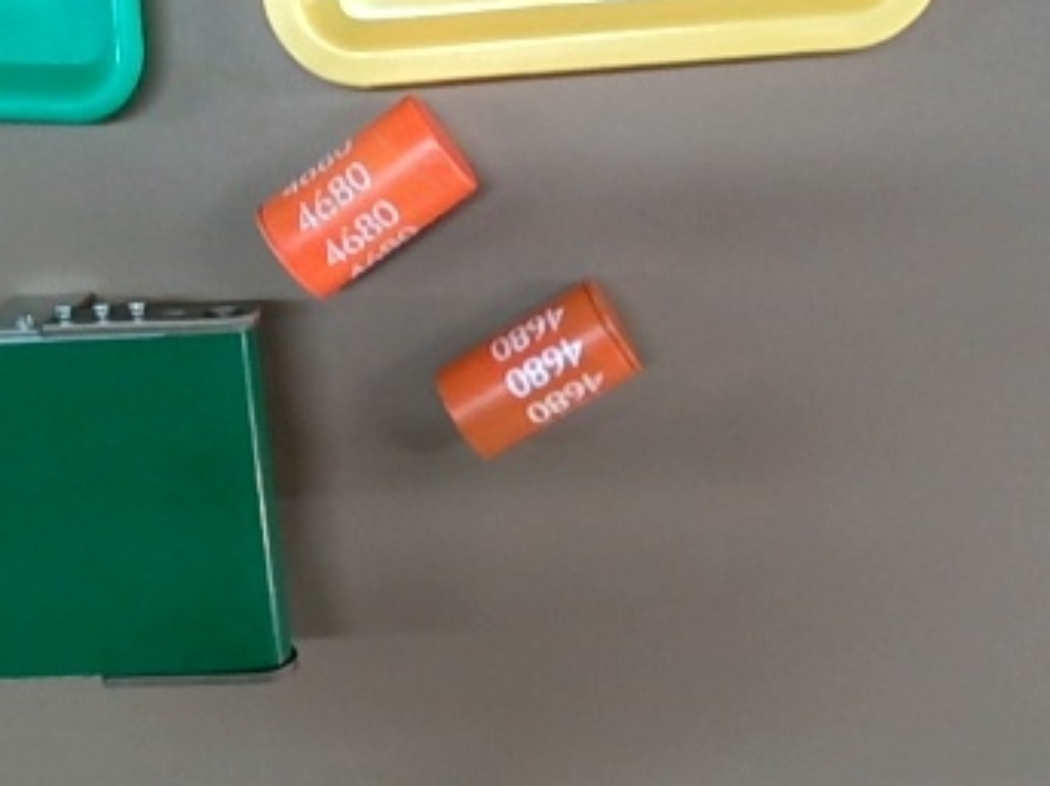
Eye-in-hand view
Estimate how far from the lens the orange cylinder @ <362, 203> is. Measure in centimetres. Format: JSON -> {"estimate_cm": 47.7}
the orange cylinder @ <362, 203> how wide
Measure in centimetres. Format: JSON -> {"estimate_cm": 4.5}
